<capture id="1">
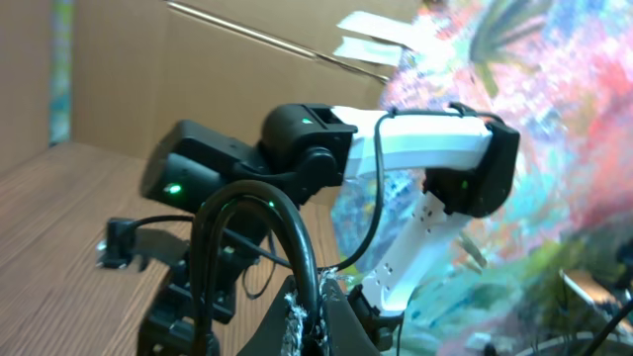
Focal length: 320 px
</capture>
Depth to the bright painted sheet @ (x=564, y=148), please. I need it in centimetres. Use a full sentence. The distance between the camera and the bright painted sheet @ (x=564, y=148) comes out to 108.1 cm.
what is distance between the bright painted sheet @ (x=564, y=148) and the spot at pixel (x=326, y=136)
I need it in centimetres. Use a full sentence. A straight line from the bright painted sheet @ (x=564, y=148) to the spot at pixel (x=326, y=136) would be 116.5 cm long.
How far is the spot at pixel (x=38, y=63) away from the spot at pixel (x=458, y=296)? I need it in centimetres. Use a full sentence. The vector from the spot at pixel (x=38, y=63) to the spot at pixel (x=458, y=296) has a length of 159.2 cm.
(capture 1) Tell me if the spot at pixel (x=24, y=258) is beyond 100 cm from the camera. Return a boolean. False
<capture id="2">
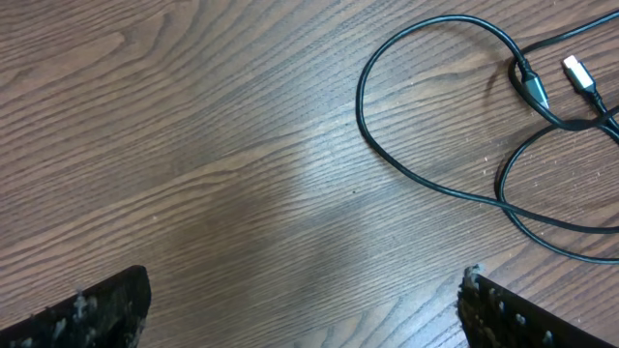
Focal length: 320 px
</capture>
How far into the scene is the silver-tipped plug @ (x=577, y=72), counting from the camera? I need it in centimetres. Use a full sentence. The distance between the lens and the silver-tipped plug @ (x=577, y=72) is 25.1 cm.
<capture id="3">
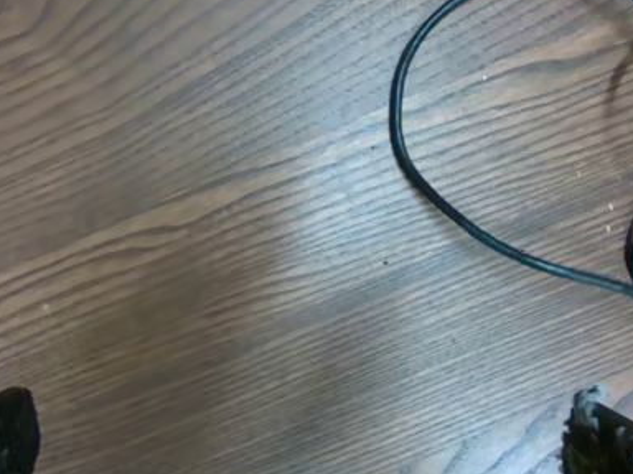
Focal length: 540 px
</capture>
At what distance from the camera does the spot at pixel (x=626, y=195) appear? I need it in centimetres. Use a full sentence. The depth of the spot at pixel (x=626, y=195) is 25.8 cm.
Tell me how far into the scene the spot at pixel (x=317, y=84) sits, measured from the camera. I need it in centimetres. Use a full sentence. The z-distance from the camera to the spot at pixel (x=317, y=84) is 24.9 cm.
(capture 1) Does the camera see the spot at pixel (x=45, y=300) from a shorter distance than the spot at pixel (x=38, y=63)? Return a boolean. True
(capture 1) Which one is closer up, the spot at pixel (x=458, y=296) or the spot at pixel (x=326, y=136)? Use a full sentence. For the spot at pixel (x=458, y=296) versus the spot at pixel (x=326, y=136), closer to the camera is the spot at pixel (x=326, y=136).
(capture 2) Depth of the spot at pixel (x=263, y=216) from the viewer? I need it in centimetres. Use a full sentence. The spot at pixel (x=263, y=216) appears at a camera distance of 25.2 cm.
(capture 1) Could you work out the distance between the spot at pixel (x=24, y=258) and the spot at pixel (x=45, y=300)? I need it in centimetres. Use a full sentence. Going straight from the spot at pixel (x=24, y=258) to the spot at pixel (x=45, y=300) covers 10.7 cm.
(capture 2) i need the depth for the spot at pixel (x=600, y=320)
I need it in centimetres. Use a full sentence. Measured from the camera, the spot at pixel (x=600, y=320) is 26.7 cm away.
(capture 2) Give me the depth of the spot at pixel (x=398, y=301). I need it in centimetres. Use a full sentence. The distance between the lens and the spot at pixel (x=398, y=301) is 26.0 cm.
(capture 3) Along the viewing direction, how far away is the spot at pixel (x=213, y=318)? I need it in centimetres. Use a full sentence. The camera sees the spot at pixel (x=213, y=318) at a depth of 25.2 cm.
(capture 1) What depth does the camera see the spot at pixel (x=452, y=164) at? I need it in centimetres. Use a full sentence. The range from the camera to the spot at pixel (x=452, y=164) is 36.3 cm.
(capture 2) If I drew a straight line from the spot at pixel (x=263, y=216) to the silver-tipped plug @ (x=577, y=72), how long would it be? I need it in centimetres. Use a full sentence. The 3D distance between the spot at pixel (x=263, y=216) and the silver-tipped plug @ (x=577, y=72) comes to 27.9 cm.
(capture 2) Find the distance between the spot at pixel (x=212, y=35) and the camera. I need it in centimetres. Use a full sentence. The depth of the spot at pixel (x=212, y=35) is 24.5 cm.
